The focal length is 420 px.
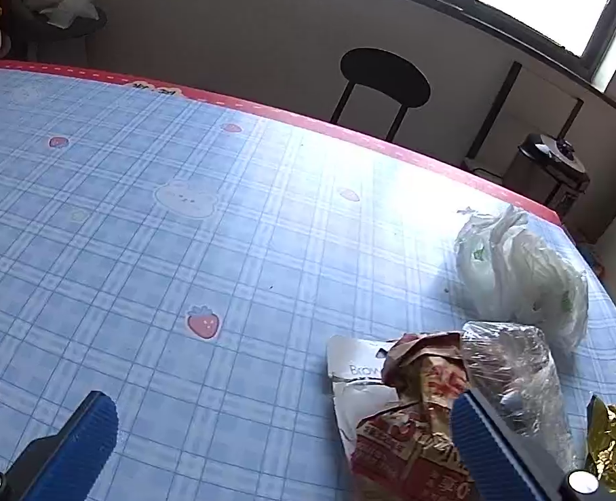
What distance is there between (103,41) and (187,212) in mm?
1161

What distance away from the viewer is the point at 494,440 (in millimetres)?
83

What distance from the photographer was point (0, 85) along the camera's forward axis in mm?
499

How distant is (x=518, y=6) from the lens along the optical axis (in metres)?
1.259

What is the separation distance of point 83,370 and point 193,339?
0.086m

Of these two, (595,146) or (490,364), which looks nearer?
(490,364)

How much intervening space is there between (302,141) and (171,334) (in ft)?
1.154

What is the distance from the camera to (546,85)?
4.302ft

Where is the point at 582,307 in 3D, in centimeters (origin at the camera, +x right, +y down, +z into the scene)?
(30.0, 5.5, 38.1)

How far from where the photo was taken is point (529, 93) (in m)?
1.340

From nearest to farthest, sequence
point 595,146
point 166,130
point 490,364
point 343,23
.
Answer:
1. point 490,364
2. point 166,130
3. point 343,23
4. point 595,146

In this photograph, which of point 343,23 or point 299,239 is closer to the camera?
point 299,239

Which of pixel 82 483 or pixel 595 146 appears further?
pixel 595 146

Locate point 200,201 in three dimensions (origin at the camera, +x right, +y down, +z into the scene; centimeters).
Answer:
(-10.8, -5.0, 41.2)

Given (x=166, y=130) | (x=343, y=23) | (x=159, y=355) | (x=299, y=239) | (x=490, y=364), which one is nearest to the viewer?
(x=490, y=364)

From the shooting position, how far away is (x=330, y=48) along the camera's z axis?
1254 mm

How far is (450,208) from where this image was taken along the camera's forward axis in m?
0.543

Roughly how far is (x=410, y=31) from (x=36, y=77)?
3.653ft

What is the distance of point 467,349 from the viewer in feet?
0.788

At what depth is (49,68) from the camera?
56.6 centimetres

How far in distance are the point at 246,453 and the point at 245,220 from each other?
230 millimetres

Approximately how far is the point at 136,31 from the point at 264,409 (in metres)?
1.324

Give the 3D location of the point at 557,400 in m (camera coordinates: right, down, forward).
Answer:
(0.181, 0.103, 0.248)
